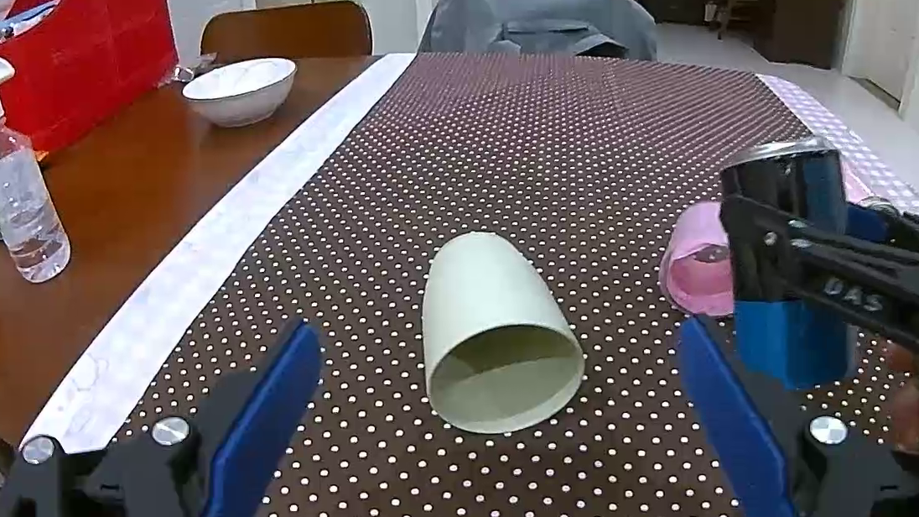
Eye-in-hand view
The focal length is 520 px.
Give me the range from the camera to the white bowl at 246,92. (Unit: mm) 596 millimeters
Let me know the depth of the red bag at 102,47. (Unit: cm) 66.8 centimeters
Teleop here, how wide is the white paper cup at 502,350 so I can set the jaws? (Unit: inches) 2.8 inches
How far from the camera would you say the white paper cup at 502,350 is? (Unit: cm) 28.8 centimeters
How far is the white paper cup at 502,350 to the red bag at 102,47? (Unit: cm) 83.9 centimeters
